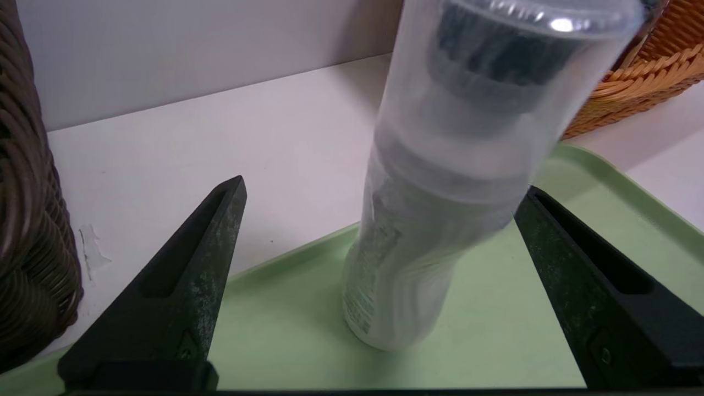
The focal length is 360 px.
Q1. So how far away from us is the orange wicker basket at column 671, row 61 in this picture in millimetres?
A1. 191 millimetres.

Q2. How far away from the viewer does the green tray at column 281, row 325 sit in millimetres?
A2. 171 millimetres.

